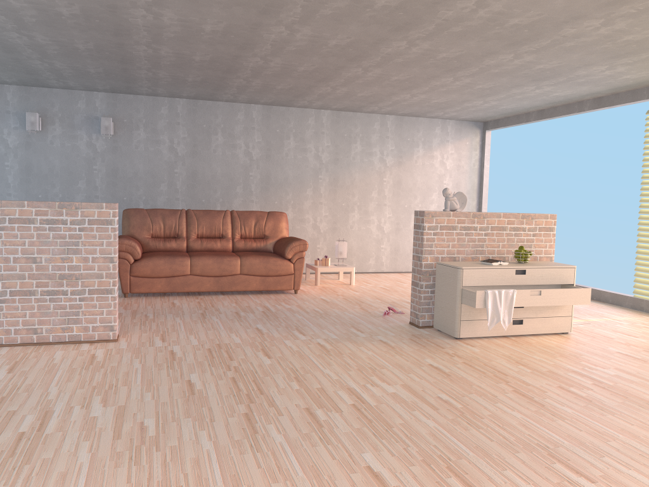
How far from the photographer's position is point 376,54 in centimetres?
516

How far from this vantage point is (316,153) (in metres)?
8.42

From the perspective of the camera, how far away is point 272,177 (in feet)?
27.1

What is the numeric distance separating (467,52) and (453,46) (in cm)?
25

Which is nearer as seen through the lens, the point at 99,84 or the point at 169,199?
the point at 99,84

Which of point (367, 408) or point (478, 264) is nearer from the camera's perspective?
point (367, 408)

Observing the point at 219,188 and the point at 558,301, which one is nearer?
the point at 558,301

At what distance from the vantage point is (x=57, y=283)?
13.6ft

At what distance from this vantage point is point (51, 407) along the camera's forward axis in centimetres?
296

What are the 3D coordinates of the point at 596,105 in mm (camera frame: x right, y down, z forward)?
(3326, -1688, 6882)

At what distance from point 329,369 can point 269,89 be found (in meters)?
4.28

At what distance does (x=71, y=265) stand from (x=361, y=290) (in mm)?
3779

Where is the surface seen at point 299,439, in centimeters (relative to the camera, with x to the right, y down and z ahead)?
(-12, 92, 265)

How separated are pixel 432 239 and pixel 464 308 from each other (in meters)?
0.71

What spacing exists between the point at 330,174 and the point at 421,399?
5648mm

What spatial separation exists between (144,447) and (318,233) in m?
6.14

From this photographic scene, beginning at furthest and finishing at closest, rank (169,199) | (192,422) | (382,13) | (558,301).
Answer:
(169,199) → (558,301) → (382,13) → (192,422)

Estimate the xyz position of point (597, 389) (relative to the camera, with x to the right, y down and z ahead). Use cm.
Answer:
(171, 91, 352)

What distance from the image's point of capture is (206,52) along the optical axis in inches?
207

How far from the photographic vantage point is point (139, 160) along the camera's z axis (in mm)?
7687

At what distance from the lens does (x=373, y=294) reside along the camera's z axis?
22.4 ft

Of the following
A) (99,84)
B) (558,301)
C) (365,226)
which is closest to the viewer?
(558,301)

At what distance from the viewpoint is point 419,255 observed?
508 cm
